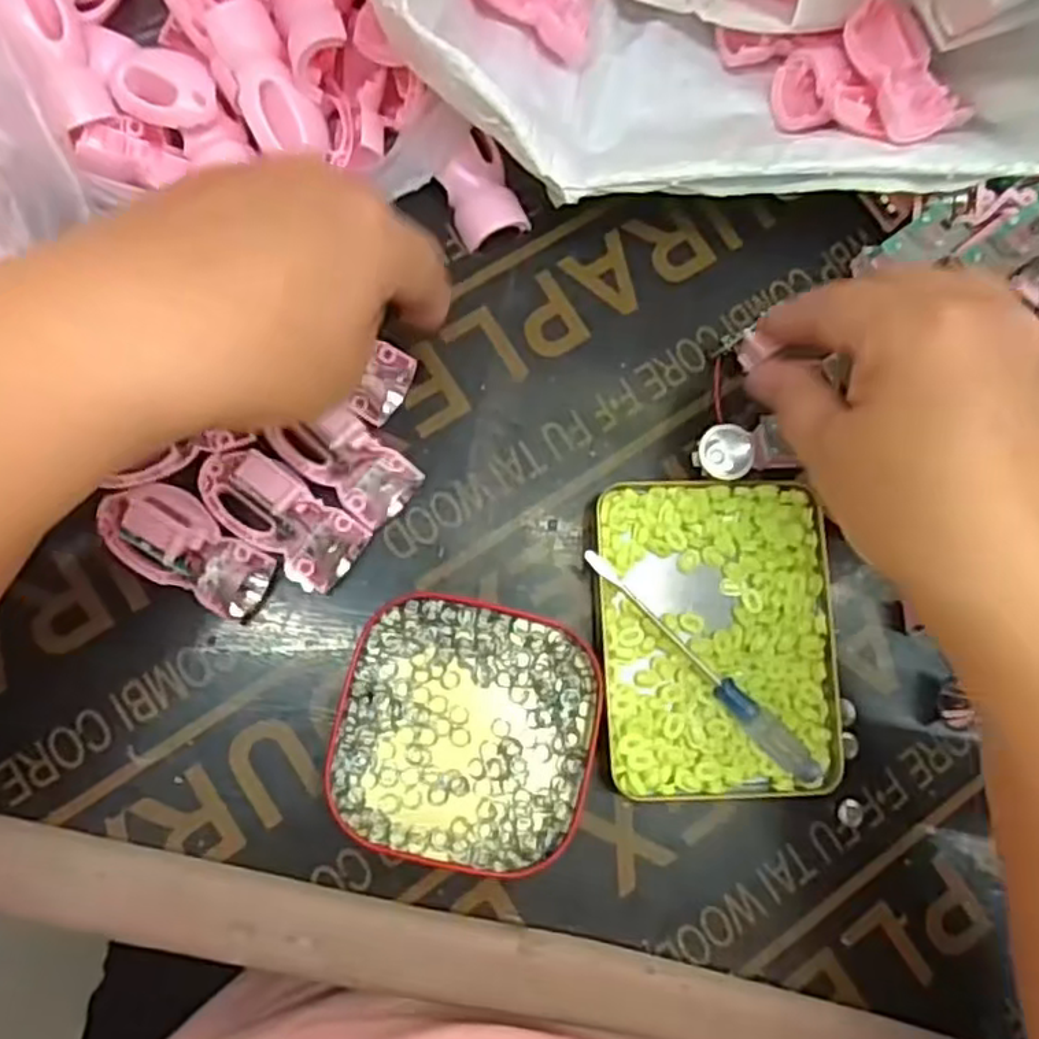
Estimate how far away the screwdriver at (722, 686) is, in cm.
34.4
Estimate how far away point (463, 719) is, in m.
0.328
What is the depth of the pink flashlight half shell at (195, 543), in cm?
32.3
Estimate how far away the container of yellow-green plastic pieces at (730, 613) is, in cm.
35.0
